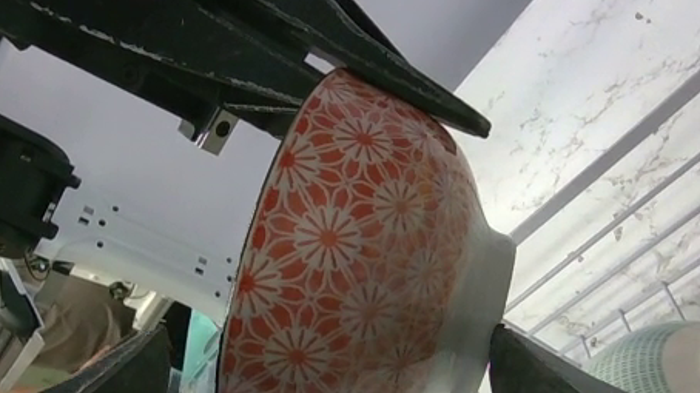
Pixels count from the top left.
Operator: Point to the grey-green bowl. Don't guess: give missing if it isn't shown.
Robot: (679, 366)
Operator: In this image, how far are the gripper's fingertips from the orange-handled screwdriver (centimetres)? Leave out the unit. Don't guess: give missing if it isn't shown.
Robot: missing
